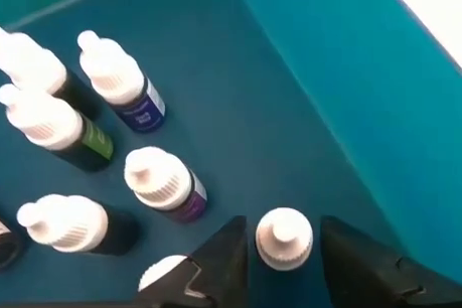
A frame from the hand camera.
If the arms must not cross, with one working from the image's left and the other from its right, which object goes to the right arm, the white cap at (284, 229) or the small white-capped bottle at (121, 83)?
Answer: The white cap
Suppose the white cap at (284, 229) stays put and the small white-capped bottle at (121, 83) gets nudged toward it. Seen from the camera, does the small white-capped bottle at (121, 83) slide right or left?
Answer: Right
